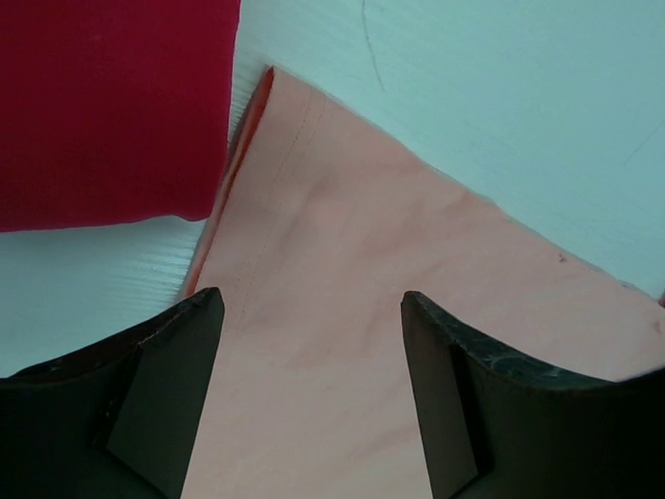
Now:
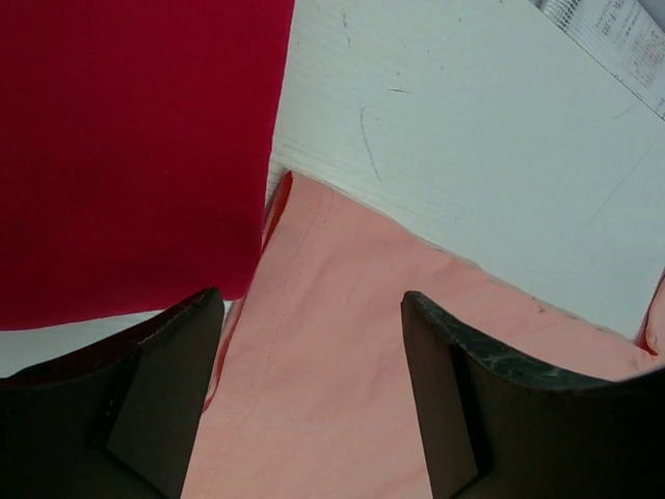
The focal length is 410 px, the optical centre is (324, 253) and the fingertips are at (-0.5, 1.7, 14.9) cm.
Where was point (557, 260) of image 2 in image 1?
[585, 204]
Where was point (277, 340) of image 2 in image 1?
[256, 275]
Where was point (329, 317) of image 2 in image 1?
[318, 252]
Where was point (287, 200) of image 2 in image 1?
[267, 104]
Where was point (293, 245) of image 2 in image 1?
[275, 162]
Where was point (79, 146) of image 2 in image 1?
out of view
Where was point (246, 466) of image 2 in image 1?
[223, 413]
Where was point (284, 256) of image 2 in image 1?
[264, 174]
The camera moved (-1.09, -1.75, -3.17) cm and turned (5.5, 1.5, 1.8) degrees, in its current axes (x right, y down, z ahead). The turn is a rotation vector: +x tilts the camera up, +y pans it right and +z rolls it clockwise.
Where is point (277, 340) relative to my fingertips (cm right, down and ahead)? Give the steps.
Match in image 1: (256, 275)
Lens distortion: small
With the camera's turn undone = (256, 275) rotated by (-5.5, -1.5, -1.8) degrees = (246, 317)
Shift in x = 246 - 277 = -31 px
Pixels from centre = 246 - 324 = -78 px
Depth = (focal length · move right - pixels from centre · move ahead) / shift = (410 · (-1.09) - (-78) · (-3.17)) / (-31) = (-446.9 - 247.26) / (-31) = -694.16 / (-31) = 22.4 cm
Right of the camera = (x - centre x) · depth / focal length = (277 - 324) · 22.4 / 410 = -2.6 cm
Down from the camera = (y - centre y) · depth / focal length = (340 - 253) · 22.4 / 410 = 4.8 cm
Offset = (right, down, depth) - fingertips = (-2.6, 4.8, 22.4) - (-0.5, 1.7, 14.9) = (-2.1, 3.1, 7.5) cm
Between the fingers? no
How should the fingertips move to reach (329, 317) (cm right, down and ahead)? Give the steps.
Match in image 1: (318, 252)
Lens distortion: small
With the camera's turn undone = (318, 252) rotated by (-5.5, -1.5, -1.8) degrees = (308, 292)
Shift in y = 292 - 317 = -25 px
Pixels from centre = 292 - 253 = 39 px
Depth = (focal length · move down - pixels from centre · move ahead) / shift = (410 · (-1.75) - 39 · (-3.17)) / (-25) = (-717.5 - (-123.63)) / (-25) = -593.87 / (-25) = 23.8 cm
Right of the camera = (x - centre x) · depth / focal length = (329 - 324) · 23.8 / 410 = 0.3 cm
Down from the camera = (y - centre y) · depth / focal length = (317 - 253) · 23.8 / 410 = 3.7 cm
Offset = (right, down, depth) - fingertips = (0.3, 3.7, 23.8) - (-0.5, 1.7, 14.9) = (0.8, 2.0, 8.9) cm
Between the fingers? no
